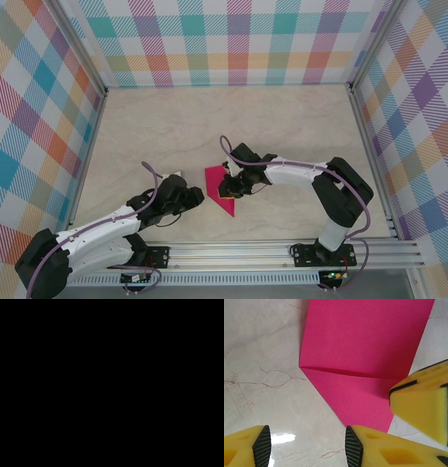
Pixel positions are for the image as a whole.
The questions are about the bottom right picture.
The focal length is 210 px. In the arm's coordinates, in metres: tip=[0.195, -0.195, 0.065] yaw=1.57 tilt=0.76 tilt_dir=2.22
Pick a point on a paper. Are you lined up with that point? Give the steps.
Paper: at (372, 320)
Spot straight below the gripper: (260, 411)
Error right in the image: about 0.075 m
Error up in the image: about 0.061 m
Image right, in the arm's axes = (cos(yaw), sin(yaw)) = (cos(1.57), sin(1.57)) = (0.001, 1.000)
Image up, in the arm's axes = (-sin(yaw), cos(yaw)) = (-1.000, 0.001)
Move = error right * image right + error up * image up = 0.075 * (0.001, 1.000) + 0.061 * (-1.000, 0.001) = (-0.061, 0.075) m
New position = tip + move = (0.195, -0.195) + (-0.061, 0.075) = (0.134, -0.120) m
Length of the move = sqrt((-0.061)^2 + 0.075^2) = 0.097 m
Lined up (within 0.02 m)? 0.097 >= 0.02, so no
